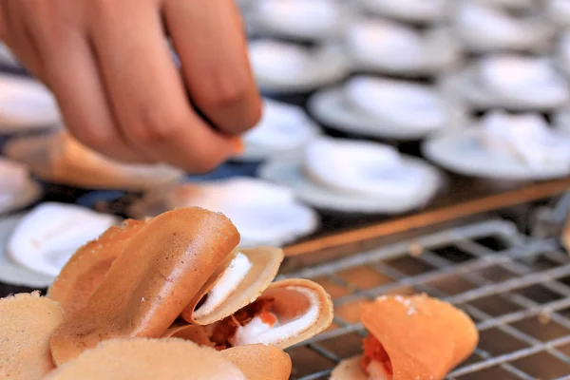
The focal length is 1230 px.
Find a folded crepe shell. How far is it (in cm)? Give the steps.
Pixel: (150, 280)
Endpoints: (55, 360), (226, 218)
Span in pixels = √((226 − 55)² + (360 − 218)²) = 222 px
True span ≈ 5.5 cm
Distance = focal length × true span ÷ span in pixels = 1230 × 5.5 ÷ 222 = 30.5 cm
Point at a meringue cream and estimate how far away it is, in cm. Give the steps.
Pixel: (250, 210)
Endpoints: (174, 189), (314, 225)
Span in pixels = √((314 − 174)² + (225 − 189)²) = 145 px
True span ≈ 5.2 cm
Distance = focal length × true span ÷ span in pixels = 1230 × 5.2 ÷ 145 = 44.1 cm
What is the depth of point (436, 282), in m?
0.403
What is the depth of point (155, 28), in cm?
38.2
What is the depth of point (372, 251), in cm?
42.0
